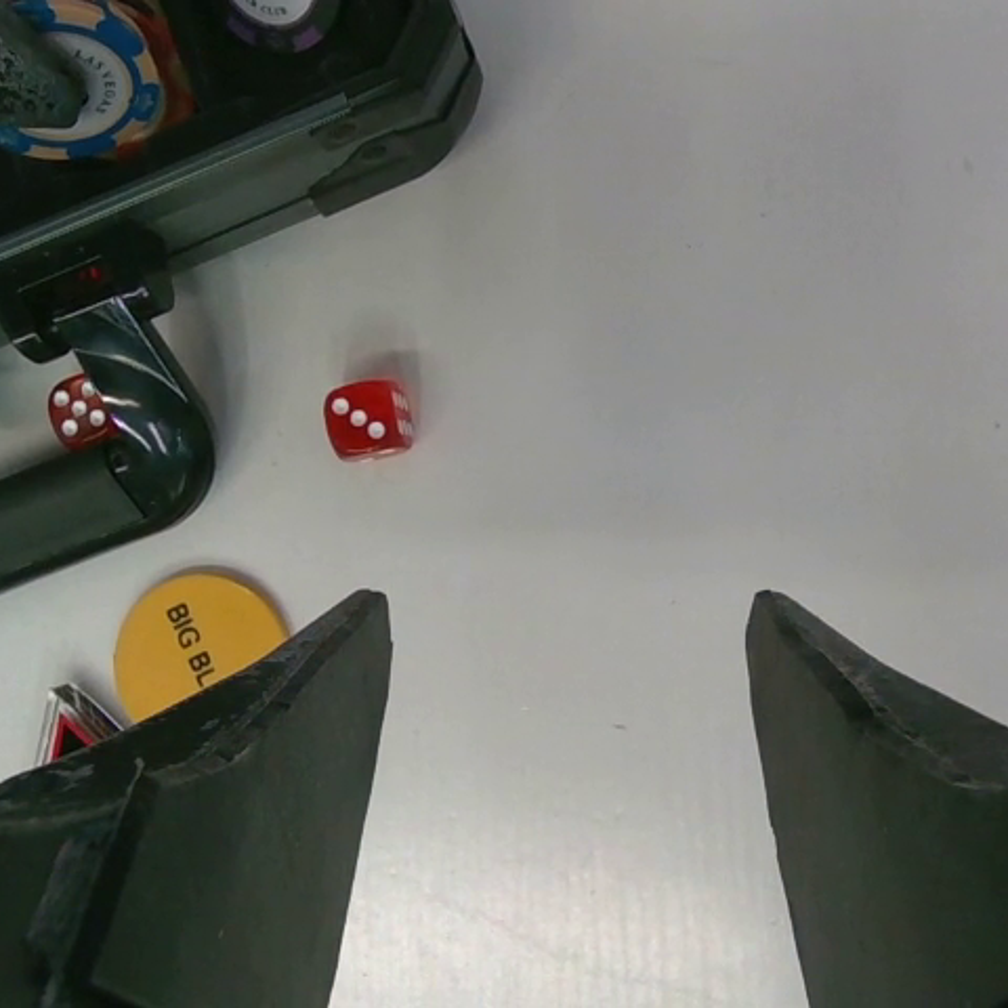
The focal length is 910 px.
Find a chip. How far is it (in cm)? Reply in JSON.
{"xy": [116, 120], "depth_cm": 20.3}
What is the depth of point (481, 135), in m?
0.237
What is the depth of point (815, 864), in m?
0.107
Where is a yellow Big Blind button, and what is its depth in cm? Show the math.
Position in the image: (202, 628)
Edges: (116, 670), (262, 596)
Apparent size = √((262 − 116)² + (670 − 596)²) = 164 px
Actual size ≈ 4.5 cm
Depth = focal length × actual size / apparent size = 910 × 4.5 / 164 = 25.0 cm
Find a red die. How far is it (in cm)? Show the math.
Position in the image: (370, 429)
Edges: (326, 428), (410, 411)
Apparent size = √((410 − 326)² + (428 − 411)²) = 86 px
Actual size ≈ 2.1 cm
Depth = focal length × actual size / apparent size = 910 × 2.1 / 86 = 22.2 cm
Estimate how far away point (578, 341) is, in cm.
23.4
